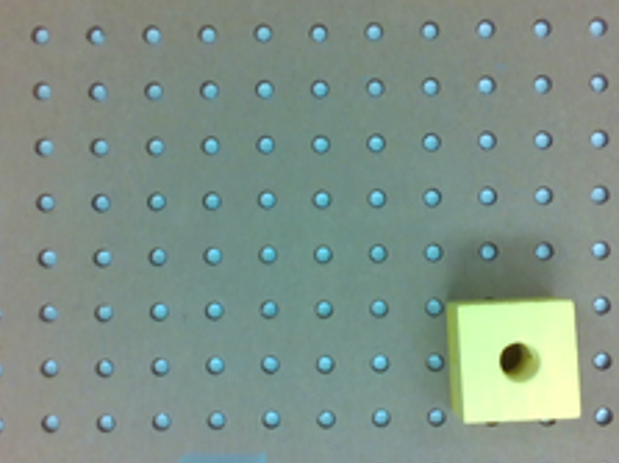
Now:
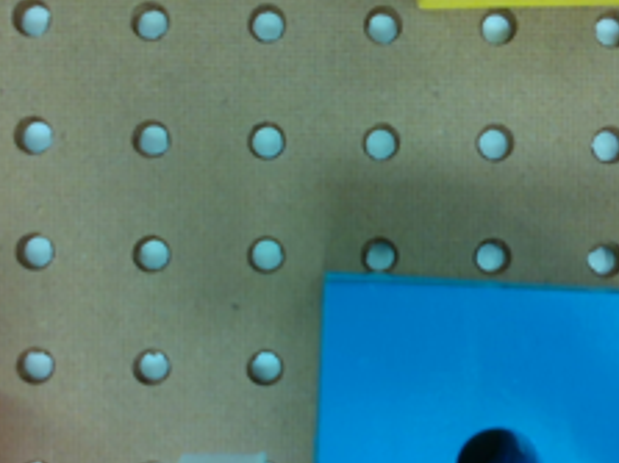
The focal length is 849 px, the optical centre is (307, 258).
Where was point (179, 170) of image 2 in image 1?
out of view
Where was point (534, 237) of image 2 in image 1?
out of view
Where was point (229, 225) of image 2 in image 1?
out of view
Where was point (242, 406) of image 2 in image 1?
out of view
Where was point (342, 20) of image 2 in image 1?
[417, 415]
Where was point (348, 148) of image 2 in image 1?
out of view
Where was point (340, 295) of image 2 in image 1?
out of view
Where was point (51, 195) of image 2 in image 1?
out of view
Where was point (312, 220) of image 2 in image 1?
out of view
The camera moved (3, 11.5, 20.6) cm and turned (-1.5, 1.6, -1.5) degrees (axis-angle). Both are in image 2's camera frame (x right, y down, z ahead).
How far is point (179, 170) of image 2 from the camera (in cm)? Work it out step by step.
Same point in image 1: out of view, so can't triangulate
Depth ≈ 18.7 cm
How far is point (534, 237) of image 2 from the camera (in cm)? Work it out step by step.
Same point in image 1: out of view, so can't triangulate
Depth ≈ 19.0 cm
